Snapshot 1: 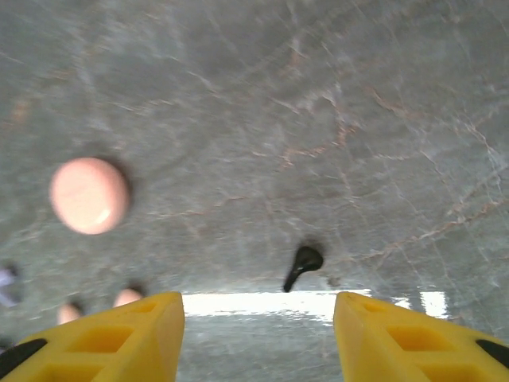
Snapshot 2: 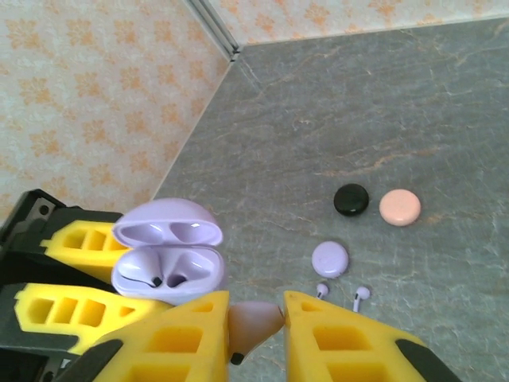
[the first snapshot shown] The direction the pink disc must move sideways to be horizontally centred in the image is right.
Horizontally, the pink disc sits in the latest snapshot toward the right.
